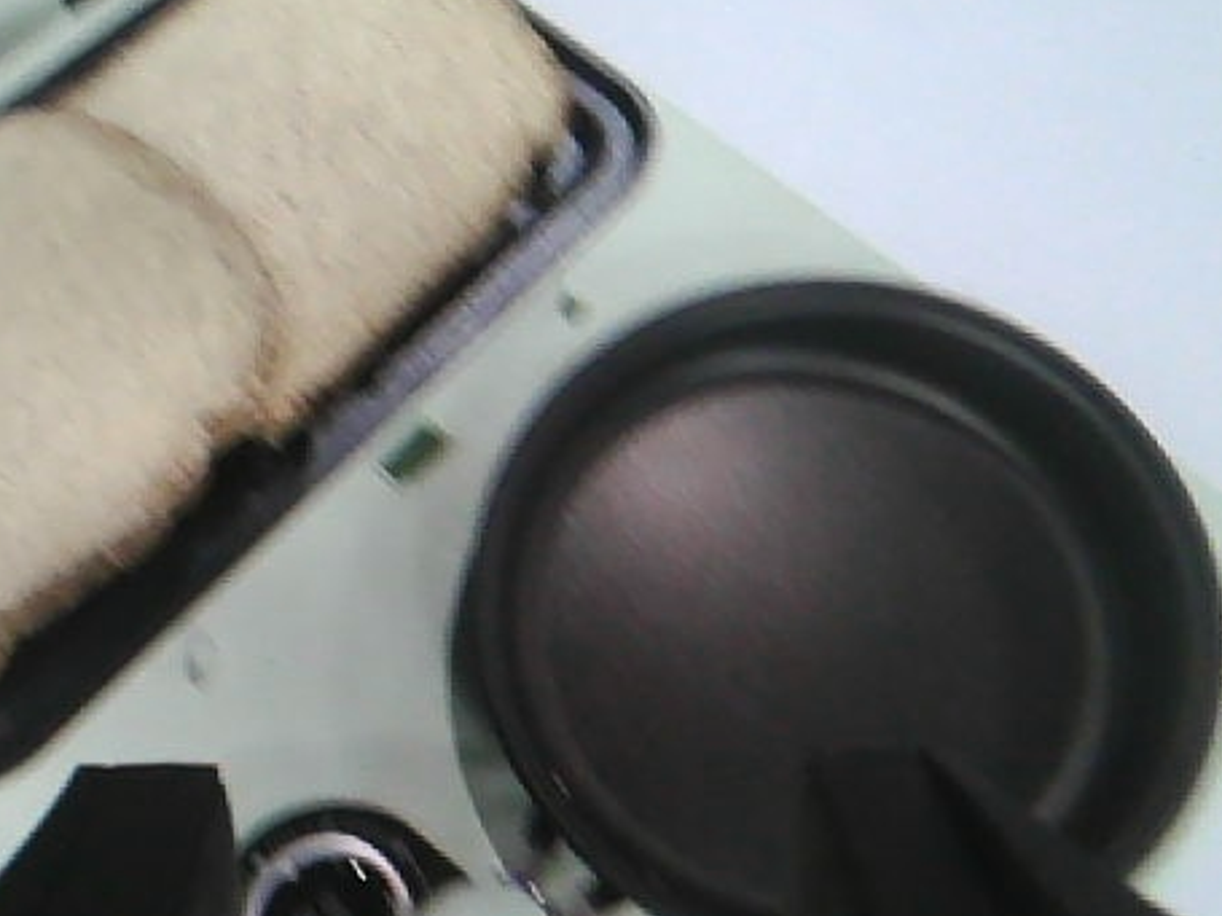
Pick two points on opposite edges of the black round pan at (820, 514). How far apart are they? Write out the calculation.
True size: about 16.1 cm
Opposite edges: (477, 698), (1191, 510)
Size in pixels = sqrt((1191 - 477)^2 + (698 - 510)^2) = 738 px
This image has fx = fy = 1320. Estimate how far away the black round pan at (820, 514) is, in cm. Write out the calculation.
Depth = focal length * true size / size in pixels = 1320 * 16.1 / 738 = 28.8 cm
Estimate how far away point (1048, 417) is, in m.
0.302
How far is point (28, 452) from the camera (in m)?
0.271
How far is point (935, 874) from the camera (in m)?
0.100
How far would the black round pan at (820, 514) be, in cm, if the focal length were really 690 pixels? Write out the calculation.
Depth = focal length * true size / size in pixels = 690 * 16.1 / 738 = 15.1 cm
